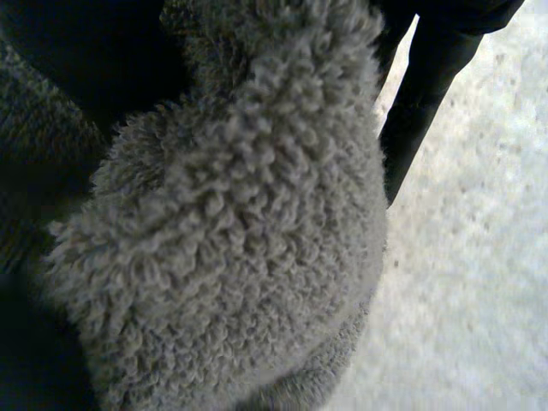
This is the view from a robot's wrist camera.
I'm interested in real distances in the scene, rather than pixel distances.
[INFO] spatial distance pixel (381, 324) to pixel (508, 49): 0.550 m
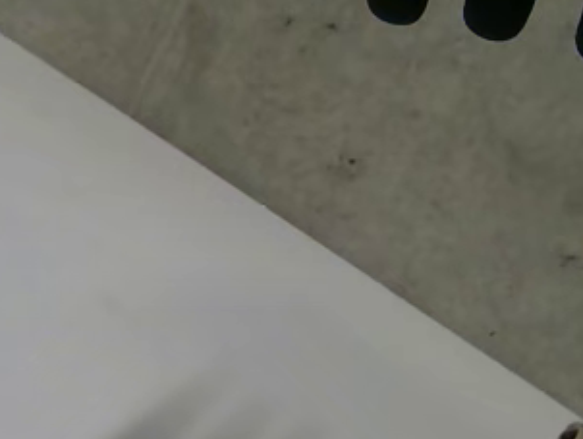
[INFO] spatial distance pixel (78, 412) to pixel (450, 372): 0.356 m
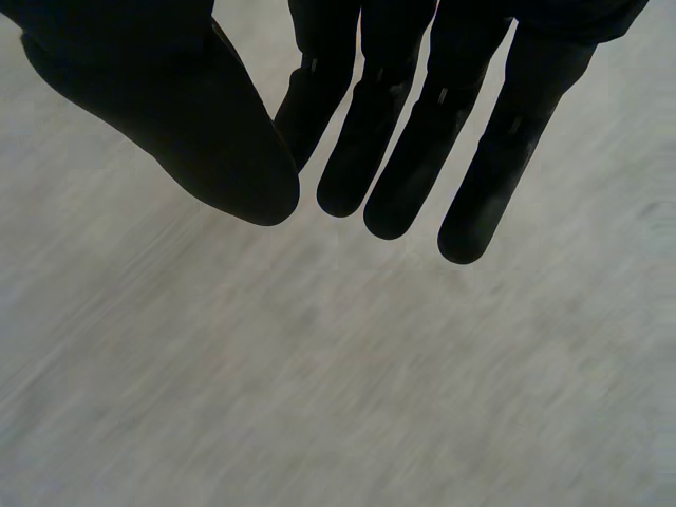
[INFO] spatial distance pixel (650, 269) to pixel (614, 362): 0.147 m
